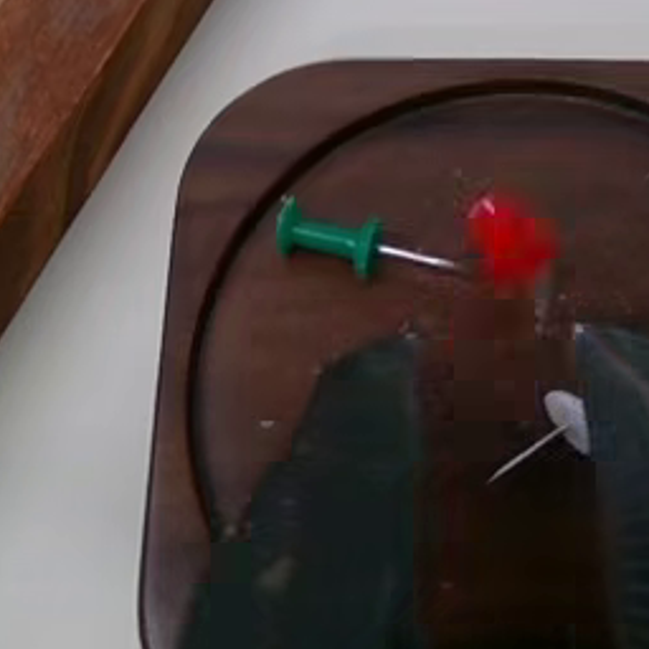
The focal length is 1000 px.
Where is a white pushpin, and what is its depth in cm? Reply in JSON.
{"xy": [561, 404], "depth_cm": 11.5}
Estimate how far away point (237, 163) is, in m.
0.125
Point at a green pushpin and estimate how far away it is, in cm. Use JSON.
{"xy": [353, 244], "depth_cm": 12.1}
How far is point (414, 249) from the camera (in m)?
0.123
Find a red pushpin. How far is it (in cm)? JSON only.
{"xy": [518, 247], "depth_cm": 12.1}
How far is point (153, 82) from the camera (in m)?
0.140
